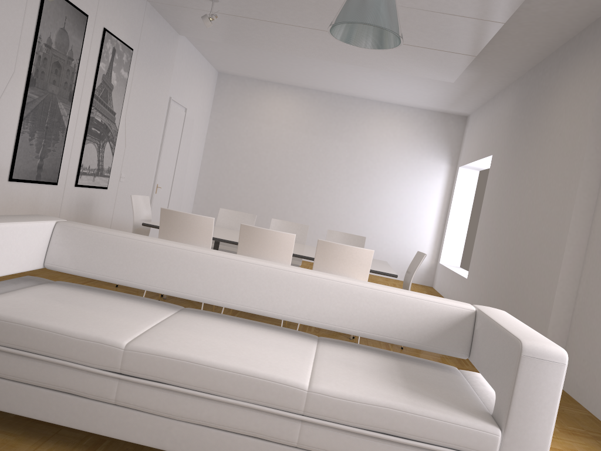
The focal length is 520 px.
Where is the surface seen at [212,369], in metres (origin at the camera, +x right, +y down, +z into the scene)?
(-0.34, 0.61, 2.04)

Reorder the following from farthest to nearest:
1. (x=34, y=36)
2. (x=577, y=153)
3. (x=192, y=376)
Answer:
(x=577, y=153), (x=34, y=36), (x=192, y=376)

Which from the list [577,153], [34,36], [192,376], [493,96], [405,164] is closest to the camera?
[192,376]

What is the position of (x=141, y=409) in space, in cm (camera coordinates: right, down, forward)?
(-64, 78, 208)

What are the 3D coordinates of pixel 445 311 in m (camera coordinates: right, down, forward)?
(0.73, 0.49, 2.61)

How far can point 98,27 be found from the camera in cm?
562

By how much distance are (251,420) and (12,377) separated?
997mm

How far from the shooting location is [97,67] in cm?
572

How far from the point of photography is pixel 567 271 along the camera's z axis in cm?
477

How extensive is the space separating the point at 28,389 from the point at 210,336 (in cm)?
76

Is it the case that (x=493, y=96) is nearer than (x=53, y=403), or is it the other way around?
(x=53, y=403)

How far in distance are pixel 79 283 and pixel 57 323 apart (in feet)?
10.4

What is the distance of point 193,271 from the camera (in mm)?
2699

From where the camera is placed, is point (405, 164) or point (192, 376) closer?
point (192, 376)

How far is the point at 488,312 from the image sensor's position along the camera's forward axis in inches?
99.5

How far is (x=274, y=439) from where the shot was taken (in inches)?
80.1

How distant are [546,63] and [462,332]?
16.2 feet

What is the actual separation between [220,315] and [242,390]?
805 millimetres

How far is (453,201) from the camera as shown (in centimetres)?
1027

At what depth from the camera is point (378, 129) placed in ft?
34.8

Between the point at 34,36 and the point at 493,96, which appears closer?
the point at 34,36

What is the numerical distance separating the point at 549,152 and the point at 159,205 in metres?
6.09

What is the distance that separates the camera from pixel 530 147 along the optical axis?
626cm
